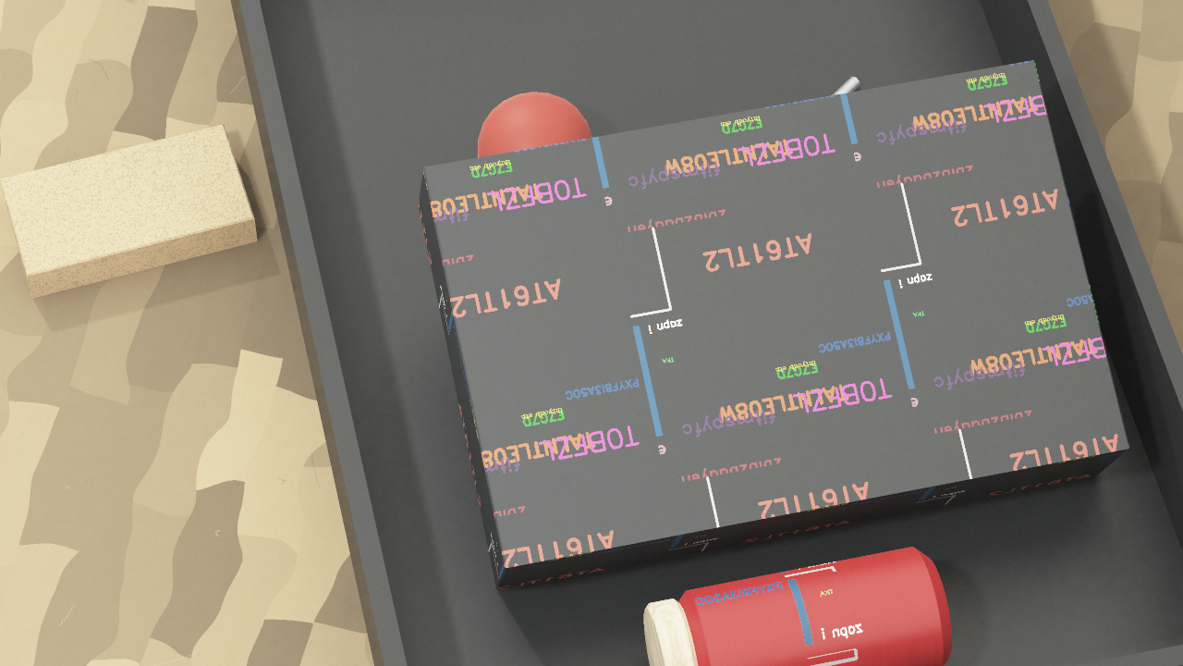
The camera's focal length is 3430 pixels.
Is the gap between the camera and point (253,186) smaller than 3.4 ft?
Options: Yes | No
No
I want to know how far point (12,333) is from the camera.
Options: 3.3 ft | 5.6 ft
5.6 ft
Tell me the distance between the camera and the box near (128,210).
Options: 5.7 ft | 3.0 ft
5.7 ft
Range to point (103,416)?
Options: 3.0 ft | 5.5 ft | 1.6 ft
5.5 ft
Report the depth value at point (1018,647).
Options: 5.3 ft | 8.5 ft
5.3 ft
